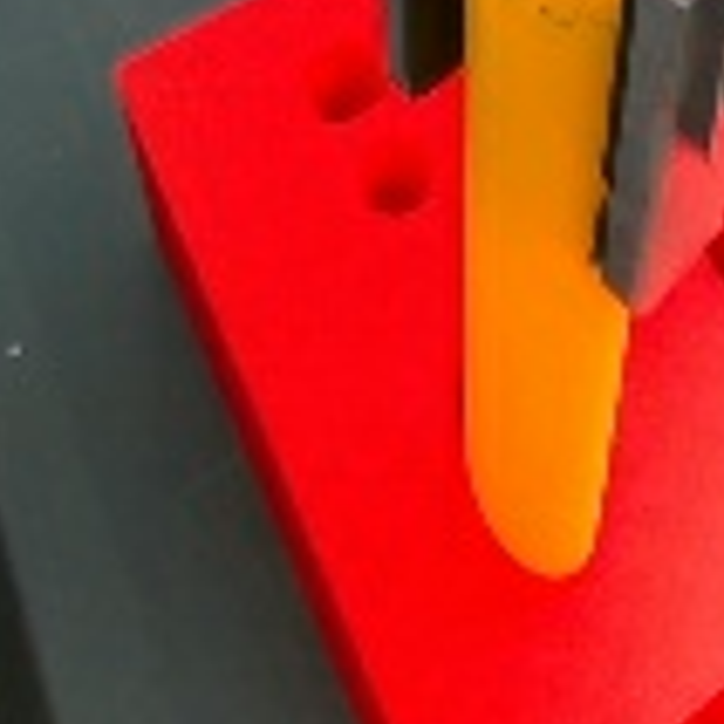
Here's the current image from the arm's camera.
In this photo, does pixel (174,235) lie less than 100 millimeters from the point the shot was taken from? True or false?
false
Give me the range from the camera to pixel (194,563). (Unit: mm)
Roughly 266 millimeters from the viewpoint.
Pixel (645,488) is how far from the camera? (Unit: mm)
Close to 213 millimeters.
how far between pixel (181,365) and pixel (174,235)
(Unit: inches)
It's about 1.5 inches.
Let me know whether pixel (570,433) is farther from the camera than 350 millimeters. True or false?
false
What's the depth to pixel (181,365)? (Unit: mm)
288 millimeters, roughly.
